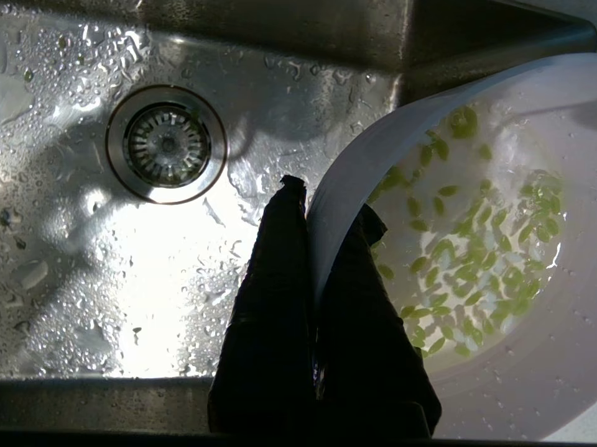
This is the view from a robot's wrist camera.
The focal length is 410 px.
camera depth of point x=212, y=319 (mm) = 454
distance from point x=148, y=253 to point x=41, y=229 (mm) = 107
lens-to-point x=65, y=67 distance (mm) = 354
d(point x=230, y=64, point x=212, y=319) (mm) = 274
point x=307, y=38 / point x=204, y=220 distance (mm) = 209
point x=204, y=220 distance from viewpoint (mm) = 423
